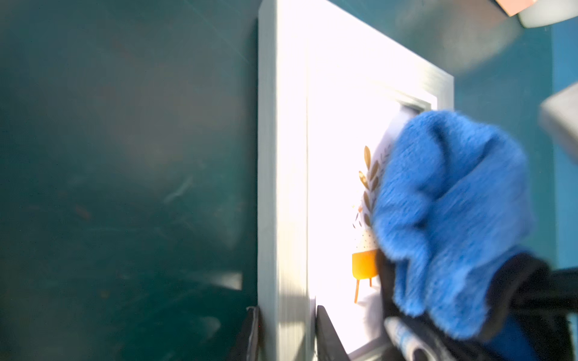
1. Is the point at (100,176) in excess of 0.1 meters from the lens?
no
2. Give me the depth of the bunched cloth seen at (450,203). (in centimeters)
The bunched cloth seen at (450,203) sits about 9.2 centimeters away.
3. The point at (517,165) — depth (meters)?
Roughly 0.088 meters from the viewpoint.
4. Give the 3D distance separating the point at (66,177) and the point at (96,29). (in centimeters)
It comes to 4.9 centimeters.
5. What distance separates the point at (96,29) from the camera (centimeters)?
The depth is 7.0 centimeters.
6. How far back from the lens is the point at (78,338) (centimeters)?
That's 6.8 centimeters.
